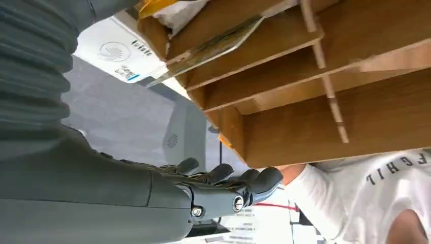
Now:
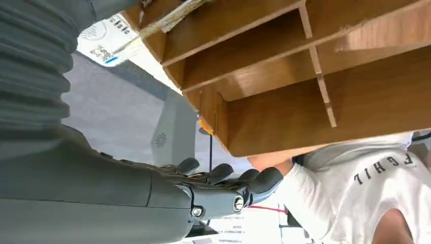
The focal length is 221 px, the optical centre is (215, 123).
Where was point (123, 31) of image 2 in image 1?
[146, 53]
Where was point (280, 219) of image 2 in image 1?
[291, 216]
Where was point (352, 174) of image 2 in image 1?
[365, 174]
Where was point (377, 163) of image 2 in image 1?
[391, 163]
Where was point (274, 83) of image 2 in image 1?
[288, 99]
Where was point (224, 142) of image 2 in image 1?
[242, 155]
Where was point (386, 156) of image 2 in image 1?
[399, 157]
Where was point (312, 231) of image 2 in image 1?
[324, 231]
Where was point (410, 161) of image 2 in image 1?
[424, 161]
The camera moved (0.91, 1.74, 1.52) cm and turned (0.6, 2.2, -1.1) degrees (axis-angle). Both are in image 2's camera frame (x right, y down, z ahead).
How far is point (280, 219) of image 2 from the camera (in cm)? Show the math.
Match in image 1: (291, 216)
Lens distortion: small
Corrected for the turn = (291, 216) rotated by (-0.6, -2.2, 1.1) degrees = (280, 219)
Parallax in x = 280 - 280 = 0 px, too small to triangulate
Estimated depth ≈ 548.6 cm
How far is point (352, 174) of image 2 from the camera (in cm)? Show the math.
Match in image 1: (365, 174)
Lens distortion: small
Corrected for the turn = (365, 174) rotated by (-0.6, -2.2, 1.1) degrees = (352, 178)
Parallax in y = 178 - 174 = 4 px, too small to triangulate
Estimated depth ≈ 65.3 cm
